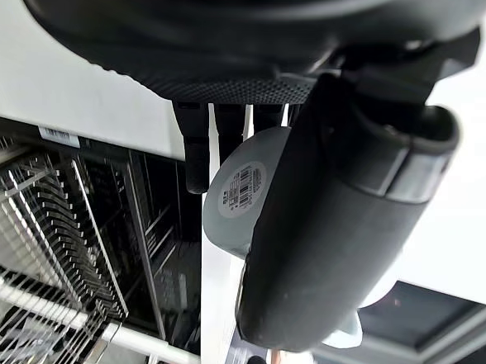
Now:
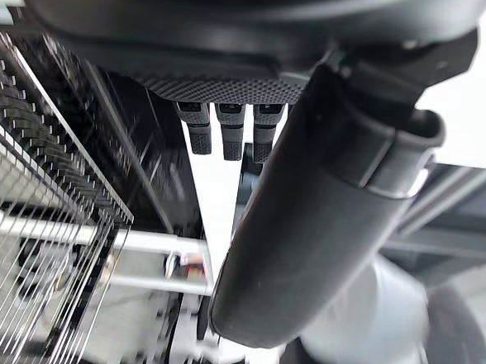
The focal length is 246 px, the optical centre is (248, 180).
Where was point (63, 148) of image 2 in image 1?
[84, 240]
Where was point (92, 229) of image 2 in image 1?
[83, 315]
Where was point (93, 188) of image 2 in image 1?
[98, 279]
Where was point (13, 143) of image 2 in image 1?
[42, 229]
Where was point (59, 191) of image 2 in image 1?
[66, 276]
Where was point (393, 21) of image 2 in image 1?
on the gripper
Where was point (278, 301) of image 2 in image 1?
on the gripper
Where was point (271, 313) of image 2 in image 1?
on the gripper
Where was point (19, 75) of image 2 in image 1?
[69, 180]
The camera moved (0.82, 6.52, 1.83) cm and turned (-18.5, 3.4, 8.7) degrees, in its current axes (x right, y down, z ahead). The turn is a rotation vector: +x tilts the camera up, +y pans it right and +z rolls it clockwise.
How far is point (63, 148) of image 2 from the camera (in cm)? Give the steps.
In image 1: (84, 240)
Lens distortion: small
Corrected for the turn = (84, 240) rotated by (18.5, -3.4, -8.7) degrees = (75, 186)
Shift in y = 186 - 148 = 38 px
Pixels from centre = 186 - 180 = 6 px
Depth = (focal length * move down - pixels from centre * move ahead) / shift = (246 * 6.52 - 6 * 1.83) / 38 = (1603.92 - 10.98) / 38 = 1592.94 / 38 = 41.9 cm
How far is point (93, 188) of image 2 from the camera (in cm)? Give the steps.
In image 1: (98, 279)
Lens distortion: small
Corrected for the turn = (98, 279) rotated by (18.5, -3.4, -8.7) degrees = (102, 218)
Shift in y = 218 - 188 = 30 px
Pixels from centre = 218 - 180 = 38 px
Depth = (focal length * move down - pixels from centre * move ahead) / shift = (246 * 6.52 - 38 * 1.83) / 30 = (1603.92 - 69.54) / 30 = 1534.38 / 30 = 51.1 cm
